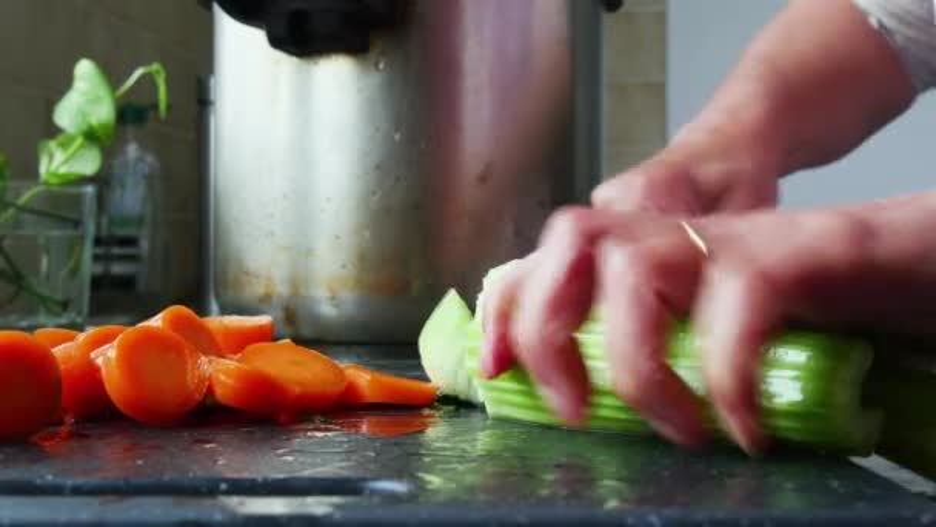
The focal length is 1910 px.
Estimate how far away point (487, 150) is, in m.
1.061
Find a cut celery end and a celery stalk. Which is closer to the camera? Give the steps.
Cut celery end: at (448, 349), depth ~ 76.0 cm
Celery stalk: at (785, 384), depth ~ 61.9 cm
Compare the depths: 61.9 < 76.0
Closer: celery stalk
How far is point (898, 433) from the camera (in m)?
0.624
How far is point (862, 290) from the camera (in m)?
0.591
